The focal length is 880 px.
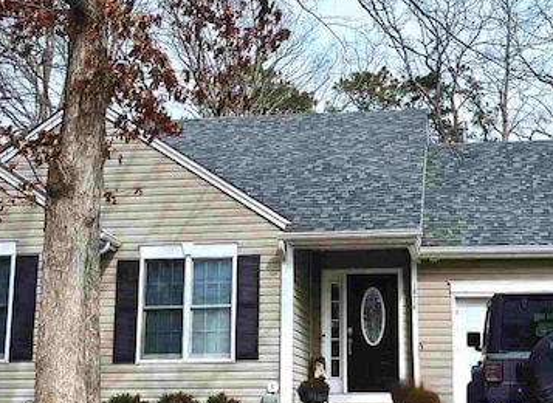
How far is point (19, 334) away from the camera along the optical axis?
1338 cm

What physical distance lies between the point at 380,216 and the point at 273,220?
5.21 ft

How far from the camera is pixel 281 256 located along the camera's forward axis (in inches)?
507

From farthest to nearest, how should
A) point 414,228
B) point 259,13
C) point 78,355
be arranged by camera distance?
point 414,228 > point 259,13 > point 78,355

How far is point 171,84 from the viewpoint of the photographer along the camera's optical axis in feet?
28.1

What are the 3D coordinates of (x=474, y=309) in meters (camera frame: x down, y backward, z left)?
(1.68, -13.59, -3.09)

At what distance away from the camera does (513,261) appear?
1361cm

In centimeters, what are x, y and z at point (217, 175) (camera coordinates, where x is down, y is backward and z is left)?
(-39, -1351, 89)

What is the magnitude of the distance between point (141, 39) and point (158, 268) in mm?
5913

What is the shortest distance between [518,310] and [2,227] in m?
8.43

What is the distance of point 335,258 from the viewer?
47.5 feet

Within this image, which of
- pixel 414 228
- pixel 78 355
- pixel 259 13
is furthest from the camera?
pixel 414 228

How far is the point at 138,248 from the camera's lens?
44.3 feet

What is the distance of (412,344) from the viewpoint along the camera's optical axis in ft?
44.1

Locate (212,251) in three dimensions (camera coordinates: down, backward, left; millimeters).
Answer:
(748, -13177, 938)

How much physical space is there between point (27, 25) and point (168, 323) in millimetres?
5472

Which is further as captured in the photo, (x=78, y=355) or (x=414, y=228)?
(x=414, y=228)

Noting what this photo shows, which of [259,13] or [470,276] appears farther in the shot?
[470,276]

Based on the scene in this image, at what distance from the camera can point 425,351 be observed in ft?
44.4

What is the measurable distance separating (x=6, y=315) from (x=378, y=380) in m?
5.83

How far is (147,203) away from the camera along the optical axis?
44.8ft

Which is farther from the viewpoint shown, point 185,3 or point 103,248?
point 103,248

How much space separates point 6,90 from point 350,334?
37.8ft
